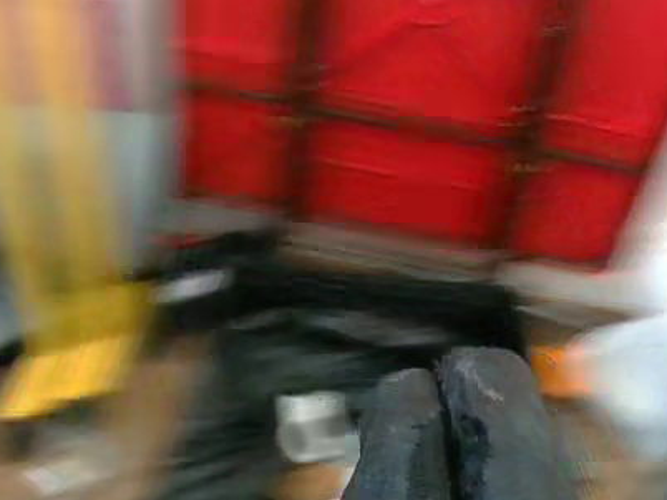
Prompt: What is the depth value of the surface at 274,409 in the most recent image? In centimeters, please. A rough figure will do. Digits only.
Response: 94

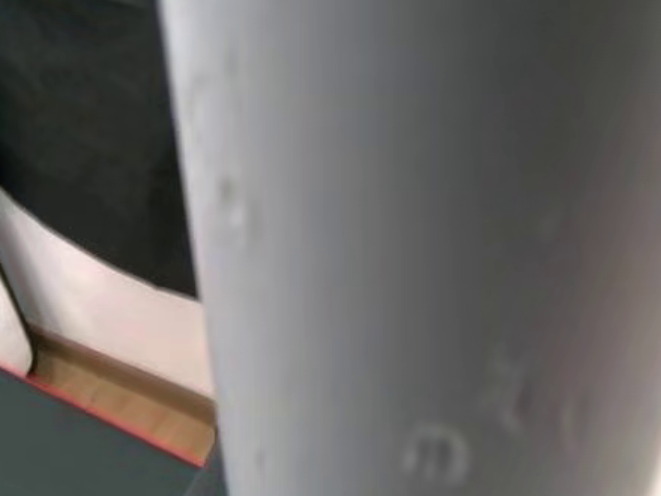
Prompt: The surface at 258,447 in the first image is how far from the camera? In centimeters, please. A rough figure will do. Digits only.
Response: 86

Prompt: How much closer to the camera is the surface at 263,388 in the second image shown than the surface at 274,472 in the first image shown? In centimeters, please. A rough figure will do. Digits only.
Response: 83

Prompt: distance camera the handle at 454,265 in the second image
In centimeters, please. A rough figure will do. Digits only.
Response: 6

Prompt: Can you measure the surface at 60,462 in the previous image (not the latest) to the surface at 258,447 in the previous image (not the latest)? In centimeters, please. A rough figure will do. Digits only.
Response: 34

